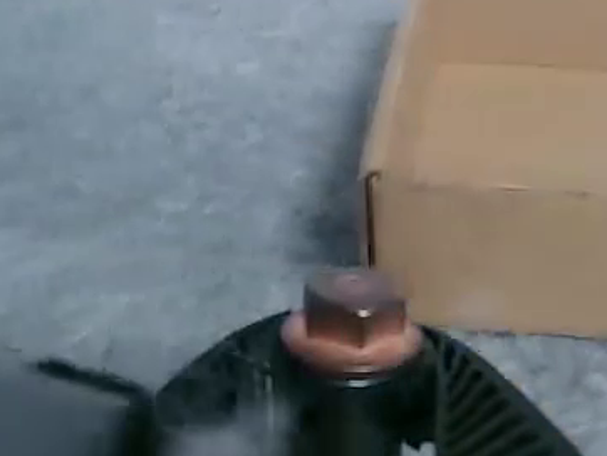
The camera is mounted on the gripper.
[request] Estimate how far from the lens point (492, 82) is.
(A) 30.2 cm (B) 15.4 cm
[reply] A
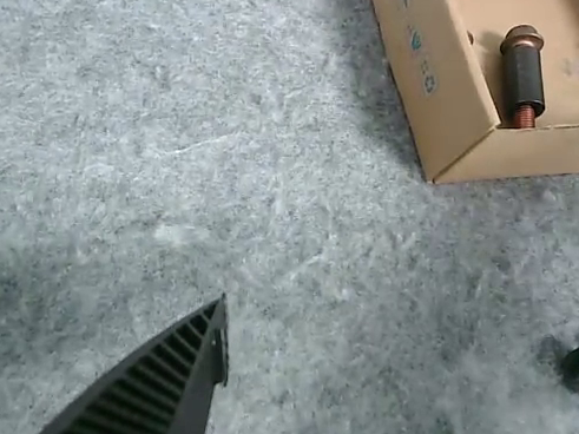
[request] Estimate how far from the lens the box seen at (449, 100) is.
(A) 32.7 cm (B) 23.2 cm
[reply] B
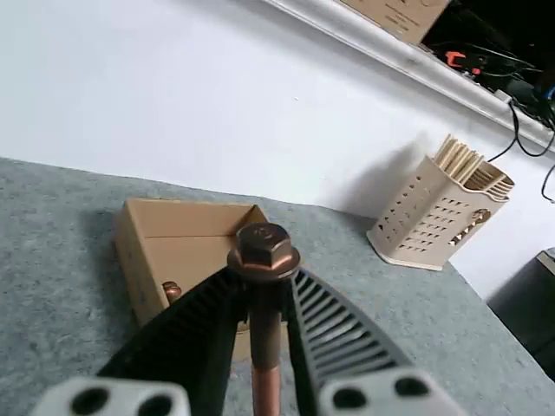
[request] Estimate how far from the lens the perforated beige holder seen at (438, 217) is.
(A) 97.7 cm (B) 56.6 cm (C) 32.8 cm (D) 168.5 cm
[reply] B
